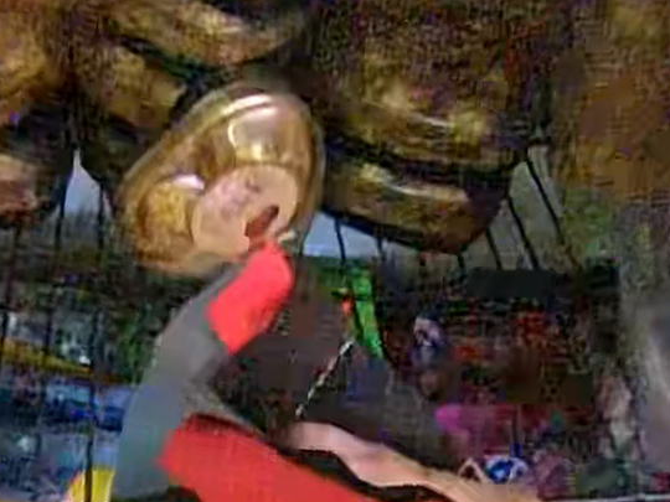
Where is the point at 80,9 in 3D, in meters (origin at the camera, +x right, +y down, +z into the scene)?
(-0.115, -0.109, 0.450)

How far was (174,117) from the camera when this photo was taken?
419 mm

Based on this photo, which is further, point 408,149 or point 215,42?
point 408,149

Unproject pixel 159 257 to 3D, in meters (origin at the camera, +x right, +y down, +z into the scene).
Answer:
(-0.076, 0.003, 0.431)

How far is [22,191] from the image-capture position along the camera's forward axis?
0.454 metres

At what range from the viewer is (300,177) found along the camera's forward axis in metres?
0.450

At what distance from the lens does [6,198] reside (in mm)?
451

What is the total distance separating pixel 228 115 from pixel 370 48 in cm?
8.1

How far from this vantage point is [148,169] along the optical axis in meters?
0.417

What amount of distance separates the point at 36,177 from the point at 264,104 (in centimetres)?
11.4

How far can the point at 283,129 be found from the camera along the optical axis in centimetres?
43.6

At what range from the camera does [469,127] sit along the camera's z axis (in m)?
0.460

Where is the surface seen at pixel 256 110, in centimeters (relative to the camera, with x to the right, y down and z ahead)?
(-3.3, -5.9, 42.3)

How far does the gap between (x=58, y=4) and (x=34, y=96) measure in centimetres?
4.3

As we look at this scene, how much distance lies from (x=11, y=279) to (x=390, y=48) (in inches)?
7.96

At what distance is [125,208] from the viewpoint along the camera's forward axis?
425 mm

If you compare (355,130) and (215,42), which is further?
(355,130)

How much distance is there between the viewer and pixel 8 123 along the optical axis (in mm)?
446

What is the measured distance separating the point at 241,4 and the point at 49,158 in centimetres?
11.5
